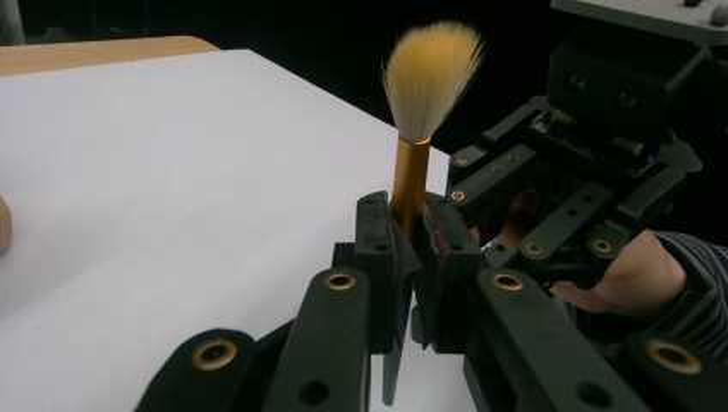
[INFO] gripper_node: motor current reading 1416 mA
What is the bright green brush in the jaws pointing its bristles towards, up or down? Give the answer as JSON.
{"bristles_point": "up", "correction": "the brush is not bright green; its bristles are yellow and white and the part below them is gold"}
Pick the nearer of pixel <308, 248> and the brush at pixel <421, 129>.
brush at pixel <421, 129>
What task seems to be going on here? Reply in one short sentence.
A gripper is holding a brush upright, perhaps to move it or hand it over.
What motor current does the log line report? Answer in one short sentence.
The log line reports a motor current of 1416 mA.
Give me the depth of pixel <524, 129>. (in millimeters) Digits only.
176
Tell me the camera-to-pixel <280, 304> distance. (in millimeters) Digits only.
239
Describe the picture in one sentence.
A black gripper holds a soft-bristled brush above a white surface, with a second black gripper and a person's hand at the right.
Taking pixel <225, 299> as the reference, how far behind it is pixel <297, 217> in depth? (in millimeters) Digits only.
84
